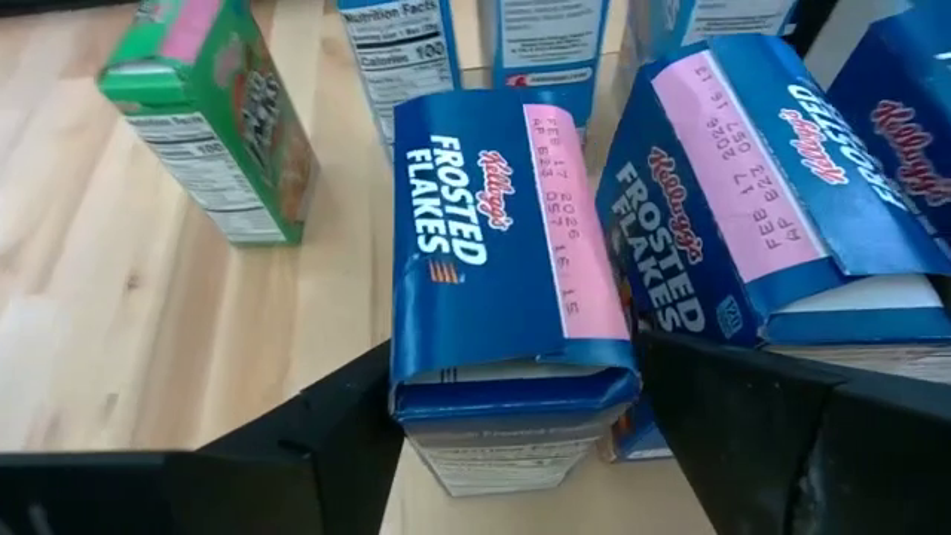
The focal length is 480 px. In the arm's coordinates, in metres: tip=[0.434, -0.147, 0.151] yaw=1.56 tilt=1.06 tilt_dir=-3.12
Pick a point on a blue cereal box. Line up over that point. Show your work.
Blue cereal box: pixel (504, 251)
Spot straight below the gripper: (524, 355)
Gap right in the image ~ -0.004 m
Gap up in the image ~ -0.001 m
Image right, in the arm's axes = (cos(yaw), sin(yaw)) = (cos(1.56), sin(1.56)) = (0.011, 1.000)
Image up, in the arm's axes = (-sin(yaw), cos(yaw)) = (-1.000, 0.011)
Move = gap right * image right + gap up * image up = -0.004 * (0.011, 1.000) + (-0.001) * (-1.000, 0.011) = (0.001, -0.004) m
Target = tip + move = (0.434, -0.147) + (0.001, -0.004) = (0.435, -0.151) m
Distance to move = sqrt(0.001**2 + (-0.004)**2) = 0.004 m
Lined up already (within 0.02 m)? 0.004 < 0.02, so yes
